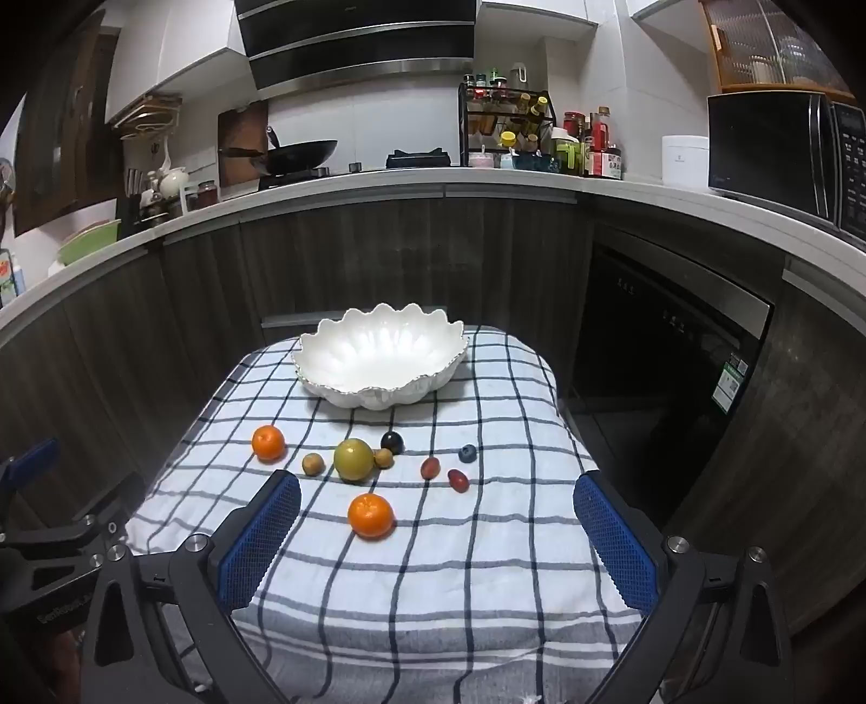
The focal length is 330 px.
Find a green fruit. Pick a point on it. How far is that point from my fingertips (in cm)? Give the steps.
Where the fingertips would meet: at (440, 465), depth ≈ 12.9 cm
Green fruit: at (353, 455), depth ≈ 35.0 cm
Forward = object depth − fingertip depth = 35.0 − 12.9 = 22.1 cm
Right of the fingertips ≈ -9.3 cm
Down from the fingertips ≈ 5.4 cm
Total distance = √(forward² + right² + down²) = √(22.1² + (-9.3)² + 5.4²) = 24.6 cm
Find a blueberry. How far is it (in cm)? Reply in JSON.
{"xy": [467, 453], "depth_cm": 37.8}
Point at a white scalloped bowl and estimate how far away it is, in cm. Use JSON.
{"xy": [380, 358], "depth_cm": 59.1}
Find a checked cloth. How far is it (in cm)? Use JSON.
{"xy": [488, 597], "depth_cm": 23.5}
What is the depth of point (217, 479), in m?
0.347
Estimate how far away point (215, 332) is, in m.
0.944
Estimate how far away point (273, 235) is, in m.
0.791
